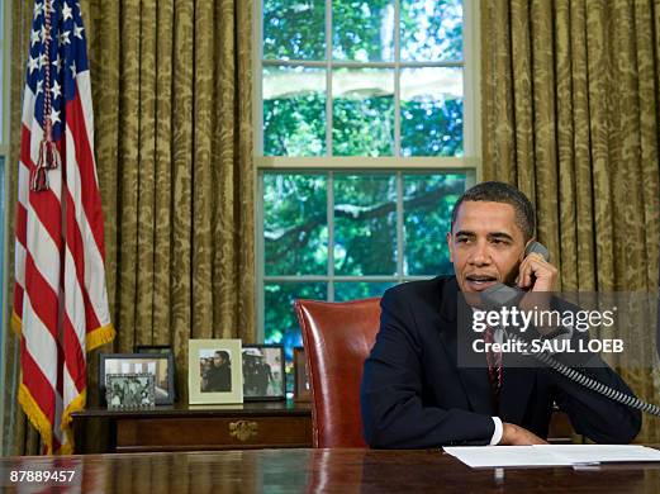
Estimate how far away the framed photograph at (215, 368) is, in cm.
377.9
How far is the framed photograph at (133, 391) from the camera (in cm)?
366.6
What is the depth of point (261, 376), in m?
3.840
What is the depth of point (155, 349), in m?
3.895
